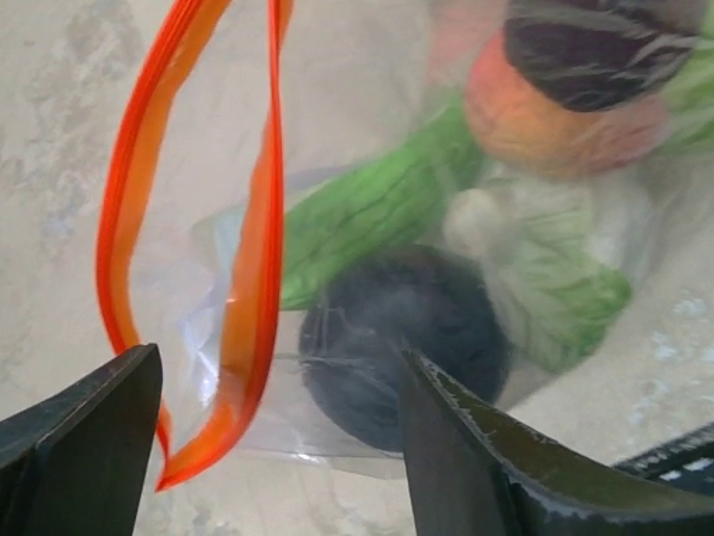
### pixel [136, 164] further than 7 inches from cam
nope

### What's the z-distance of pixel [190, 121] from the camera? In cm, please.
44 centimetres

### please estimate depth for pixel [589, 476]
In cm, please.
8 centimetres

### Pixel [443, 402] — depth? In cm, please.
11 centimetres

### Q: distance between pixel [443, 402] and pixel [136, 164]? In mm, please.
89 millimetres

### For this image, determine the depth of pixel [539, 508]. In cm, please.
6 centimetres

